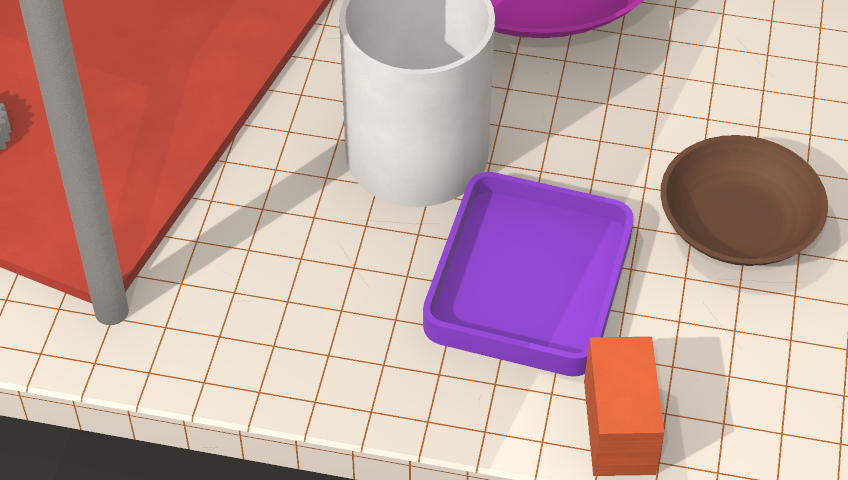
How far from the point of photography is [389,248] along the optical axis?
2.983 ft

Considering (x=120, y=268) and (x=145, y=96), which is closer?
(x=120, y=268)

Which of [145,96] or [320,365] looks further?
[145,96]

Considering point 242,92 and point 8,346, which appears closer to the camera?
point 8,346

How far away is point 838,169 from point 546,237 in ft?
0.54

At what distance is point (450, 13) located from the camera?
91.2 cm

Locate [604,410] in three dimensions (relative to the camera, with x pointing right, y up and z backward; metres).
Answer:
(0.082, -0.077, -0.805)

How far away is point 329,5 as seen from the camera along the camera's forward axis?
1.02 metres

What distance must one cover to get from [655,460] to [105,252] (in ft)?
0.90

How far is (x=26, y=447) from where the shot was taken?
166.5 centimetres

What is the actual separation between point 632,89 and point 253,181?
215mm

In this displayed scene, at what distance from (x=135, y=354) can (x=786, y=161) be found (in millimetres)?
347

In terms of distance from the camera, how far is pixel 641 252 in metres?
0.91

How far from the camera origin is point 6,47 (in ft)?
3.23

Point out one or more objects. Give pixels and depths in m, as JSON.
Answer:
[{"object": "block", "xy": [623, 406], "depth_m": 0.807}]

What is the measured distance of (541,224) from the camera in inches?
36.03

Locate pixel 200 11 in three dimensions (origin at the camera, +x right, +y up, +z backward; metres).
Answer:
(-0.126, 0.129, -1.003)

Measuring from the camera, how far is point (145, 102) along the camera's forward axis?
3.149 feet
